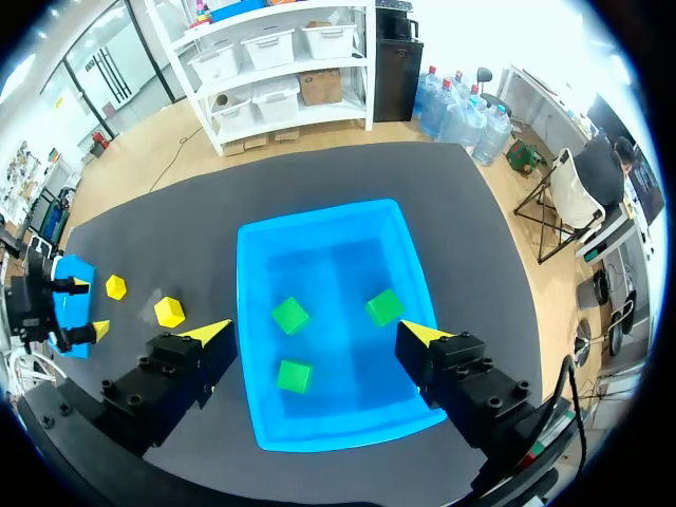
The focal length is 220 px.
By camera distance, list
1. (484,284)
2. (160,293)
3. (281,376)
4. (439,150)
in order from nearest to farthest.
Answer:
(281,376)
(484,284)
(160,293)
(439,150)

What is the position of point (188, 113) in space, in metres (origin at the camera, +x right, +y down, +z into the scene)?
(-1.631, -1.596, 1.946)

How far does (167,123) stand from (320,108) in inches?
84.86

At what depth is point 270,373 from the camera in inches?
8.17

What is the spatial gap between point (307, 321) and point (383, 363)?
0.098 meters

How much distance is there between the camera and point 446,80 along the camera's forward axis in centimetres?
99.9

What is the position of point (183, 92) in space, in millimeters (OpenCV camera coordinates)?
(-2013, -2197, 2112)

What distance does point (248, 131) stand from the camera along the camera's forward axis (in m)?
1.315

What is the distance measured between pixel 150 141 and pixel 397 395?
3.124 metres

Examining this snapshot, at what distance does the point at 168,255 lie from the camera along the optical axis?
304 millimetres

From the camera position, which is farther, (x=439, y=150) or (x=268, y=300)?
(x=439, y=150)

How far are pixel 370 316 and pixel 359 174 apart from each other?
21.0 cm

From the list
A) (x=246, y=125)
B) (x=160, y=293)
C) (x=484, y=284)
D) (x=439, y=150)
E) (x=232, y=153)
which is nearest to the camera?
(x=484, y=284)

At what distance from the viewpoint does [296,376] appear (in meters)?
0.192

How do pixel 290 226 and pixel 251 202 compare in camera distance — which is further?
pixel 251 202

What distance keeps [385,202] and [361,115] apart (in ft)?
4.549

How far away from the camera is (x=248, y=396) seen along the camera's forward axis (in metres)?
0.153

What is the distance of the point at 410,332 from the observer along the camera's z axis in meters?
0.092

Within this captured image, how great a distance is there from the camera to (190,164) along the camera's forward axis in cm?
148.9

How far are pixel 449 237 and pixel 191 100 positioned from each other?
151.7 centimetres

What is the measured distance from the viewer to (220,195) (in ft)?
1.119

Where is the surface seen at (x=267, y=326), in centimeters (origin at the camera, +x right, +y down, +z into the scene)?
(-6.4, 8.9, 23.3)

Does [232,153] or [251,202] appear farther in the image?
[232,153]
